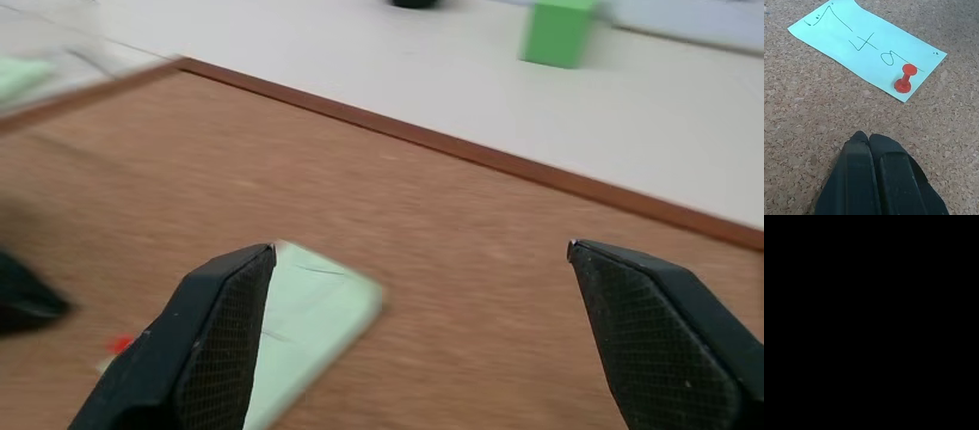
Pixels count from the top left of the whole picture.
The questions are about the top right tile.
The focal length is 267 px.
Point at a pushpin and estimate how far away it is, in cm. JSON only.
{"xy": [905, 79], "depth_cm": 12.4}
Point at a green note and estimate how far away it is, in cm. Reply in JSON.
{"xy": [864, 42], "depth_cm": 14.8}
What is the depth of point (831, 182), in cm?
7.6
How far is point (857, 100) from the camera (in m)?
0.12
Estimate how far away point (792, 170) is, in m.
0.10
